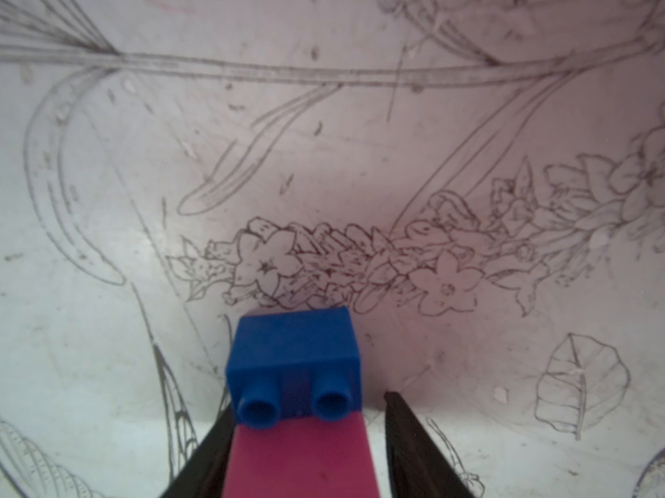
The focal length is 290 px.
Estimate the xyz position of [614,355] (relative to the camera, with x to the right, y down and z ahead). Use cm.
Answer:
(9.3, 3.3, 10.3)

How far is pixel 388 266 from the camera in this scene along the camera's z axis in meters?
0.082

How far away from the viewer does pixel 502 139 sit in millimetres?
73

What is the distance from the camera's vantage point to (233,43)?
59mm

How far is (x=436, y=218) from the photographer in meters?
0.078

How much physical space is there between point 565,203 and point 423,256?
39 millimetres

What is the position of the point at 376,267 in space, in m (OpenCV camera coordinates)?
(0.012, 0.005, 0.082)

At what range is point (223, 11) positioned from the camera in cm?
5.7

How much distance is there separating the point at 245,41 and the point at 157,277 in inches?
2.28

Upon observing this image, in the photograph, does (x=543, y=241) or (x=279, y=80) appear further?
(x=543, y=241)

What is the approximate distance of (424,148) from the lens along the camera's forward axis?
0.234ft

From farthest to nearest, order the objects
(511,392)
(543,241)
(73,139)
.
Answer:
(511,392) → (543,241) → (73,139)

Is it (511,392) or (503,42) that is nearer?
(503,42)

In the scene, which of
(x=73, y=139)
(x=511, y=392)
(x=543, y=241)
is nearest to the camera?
(x=73, y=139)

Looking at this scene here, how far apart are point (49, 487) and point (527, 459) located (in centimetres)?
17.9

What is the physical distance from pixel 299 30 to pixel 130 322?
0.270 feet

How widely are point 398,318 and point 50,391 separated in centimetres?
10.8

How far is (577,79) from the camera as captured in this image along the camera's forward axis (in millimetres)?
69

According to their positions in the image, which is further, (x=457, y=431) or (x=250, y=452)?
(x=457, y=431)

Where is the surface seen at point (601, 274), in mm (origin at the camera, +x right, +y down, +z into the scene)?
(79, 7, 90)

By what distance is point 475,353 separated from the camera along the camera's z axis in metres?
0.097

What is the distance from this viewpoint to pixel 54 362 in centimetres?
8.2

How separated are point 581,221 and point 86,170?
0.127 meters
